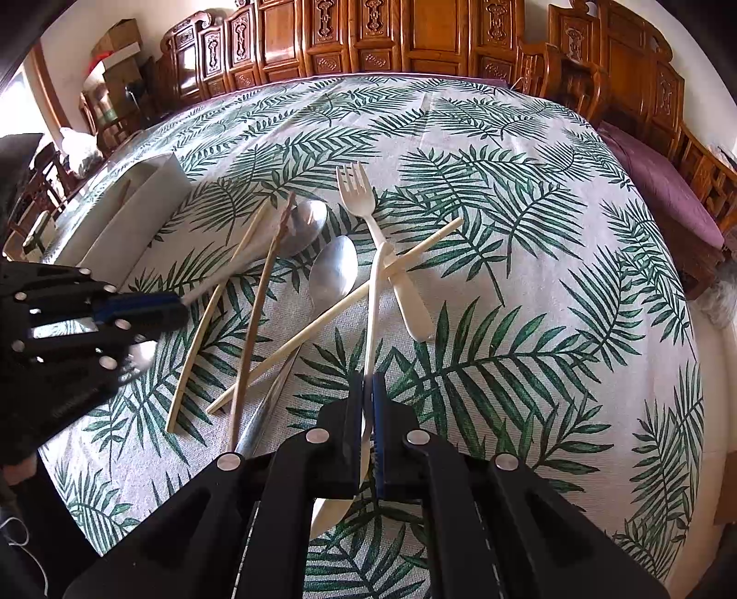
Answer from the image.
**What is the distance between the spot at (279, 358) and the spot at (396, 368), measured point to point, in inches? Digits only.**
2.6

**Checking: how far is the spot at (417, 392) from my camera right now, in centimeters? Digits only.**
13.6

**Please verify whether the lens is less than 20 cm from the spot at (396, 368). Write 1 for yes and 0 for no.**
1

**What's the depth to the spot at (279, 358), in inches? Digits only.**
6.0

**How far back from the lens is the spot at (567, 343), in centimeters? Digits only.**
13.8

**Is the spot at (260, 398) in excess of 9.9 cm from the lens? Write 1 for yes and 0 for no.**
1

